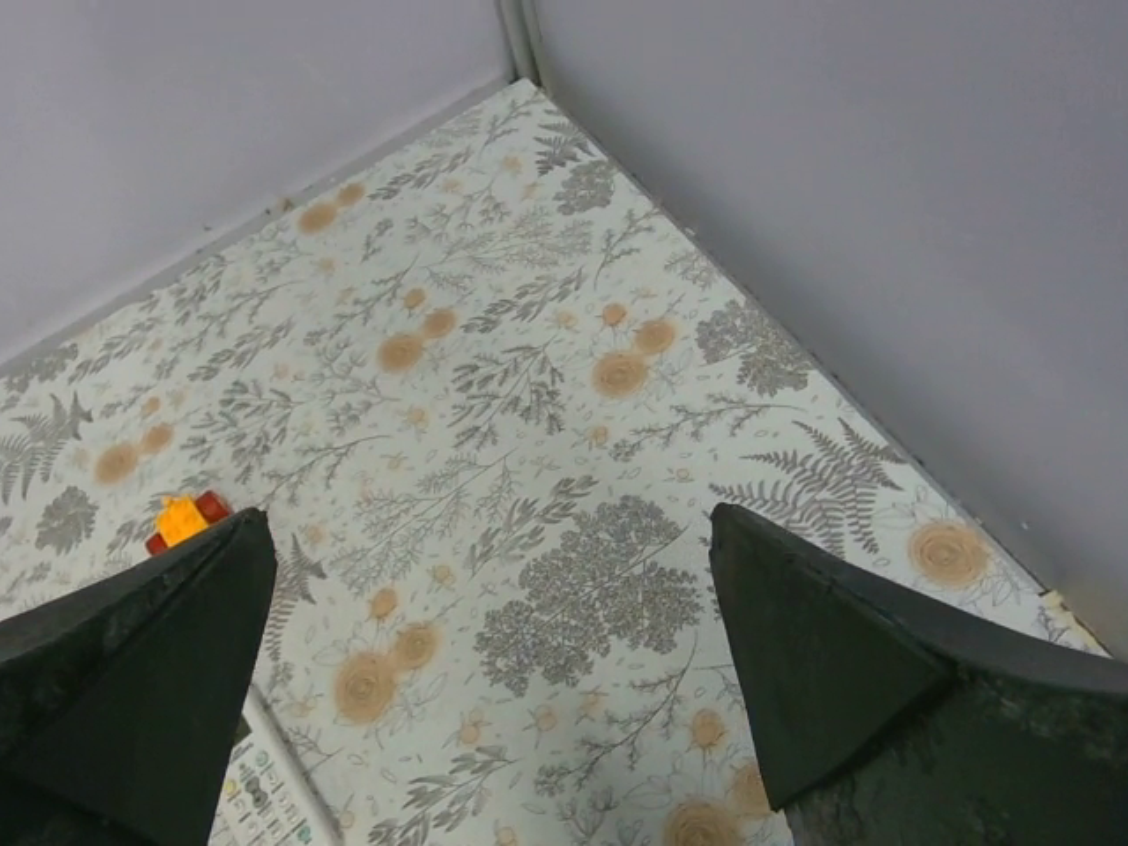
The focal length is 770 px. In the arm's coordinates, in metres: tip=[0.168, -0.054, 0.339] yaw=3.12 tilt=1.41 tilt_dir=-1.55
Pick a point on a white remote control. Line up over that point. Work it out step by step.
White remote control: pixel (272, 811)
Where the gripper would land: (646, 756)
Offset right in the image ≈ -0.229 m
Offset up in the image ≈ -0.026 m
Image right, in the arm's axes = (cos(yaw), sin(yaw)) = (cos(3.12), sin(3.12)) = (-1.000, 0.022)
Image up, in the arm's axes = (-sin(yaw), cos(yaw)) = (-0.022, -1.000)
Move = offset right · image right + offset up · image up = -0.229 · (-1.000, 0.022) + (-0.026) · (-0.022, -1.000) = (0.230, 0.021) m
New position = tip + move = (0.168, -0.054) + (0.230, 0.021) = (0.398, -0.033) m
Distance to move = √(0.230² + 0.021²) = 0.231 m
Lined up before moving (within 0.02 m)? 0.231 ≥ 0.02, so no
